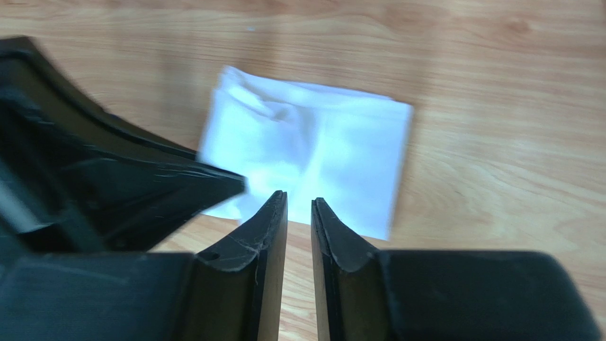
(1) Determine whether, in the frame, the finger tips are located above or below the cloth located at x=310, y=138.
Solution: Below
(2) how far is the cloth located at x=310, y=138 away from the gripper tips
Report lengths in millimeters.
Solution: About 44 mm
